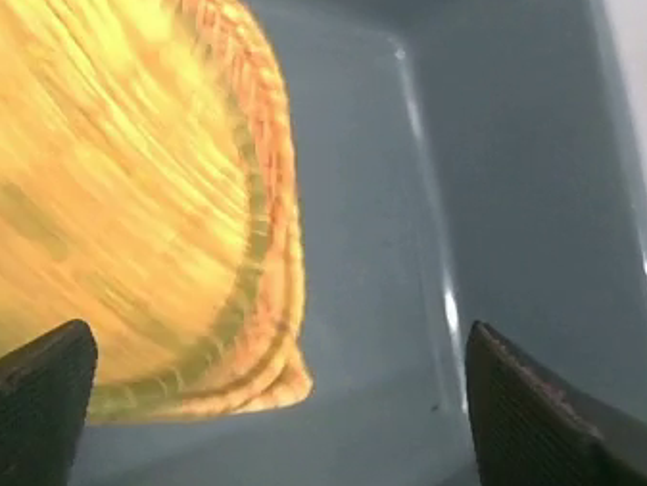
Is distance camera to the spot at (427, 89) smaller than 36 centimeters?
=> no
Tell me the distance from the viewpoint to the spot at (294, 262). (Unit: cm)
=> ~32.5 centimeters
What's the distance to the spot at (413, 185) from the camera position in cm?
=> ~53.8 centimeters
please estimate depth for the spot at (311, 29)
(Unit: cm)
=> ~47.8 centimeters
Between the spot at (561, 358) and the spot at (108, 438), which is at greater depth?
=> the spot at (561, 358)
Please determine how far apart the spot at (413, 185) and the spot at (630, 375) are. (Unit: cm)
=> ~19.0 centimeters
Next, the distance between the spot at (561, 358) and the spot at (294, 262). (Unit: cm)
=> ~25.5 centimeters
